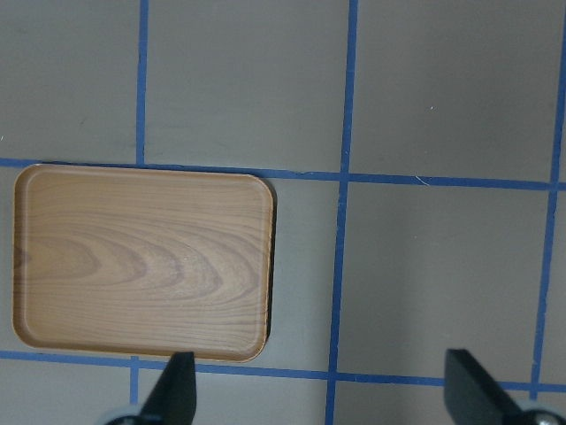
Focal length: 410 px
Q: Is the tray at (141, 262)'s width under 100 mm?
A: No
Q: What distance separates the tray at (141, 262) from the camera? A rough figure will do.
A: Roughly 0.50 m
